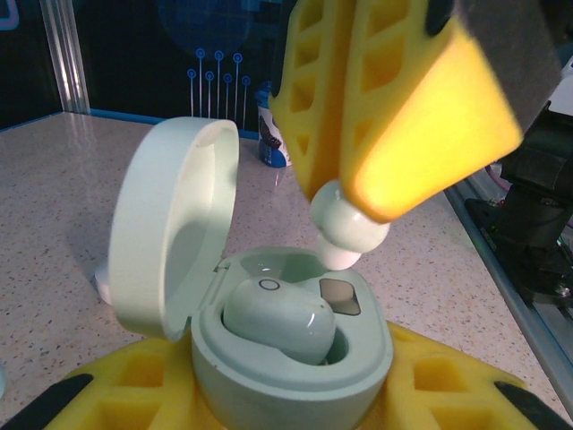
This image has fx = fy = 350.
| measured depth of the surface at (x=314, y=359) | 5.9 cm. |
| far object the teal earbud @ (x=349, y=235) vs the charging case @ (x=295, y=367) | The teal earbud. |
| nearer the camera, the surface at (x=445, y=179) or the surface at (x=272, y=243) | The surface at (x=445, y=179). |
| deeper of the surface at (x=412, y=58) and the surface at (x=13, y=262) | The surface at (x=13, y=262). |
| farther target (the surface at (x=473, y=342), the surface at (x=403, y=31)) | The surface at (x=473, y=342). |
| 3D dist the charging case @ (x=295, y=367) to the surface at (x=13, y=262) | 33.6 cm. |
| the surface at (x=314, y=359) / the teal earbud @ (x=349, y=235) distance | 2.7 cm. |
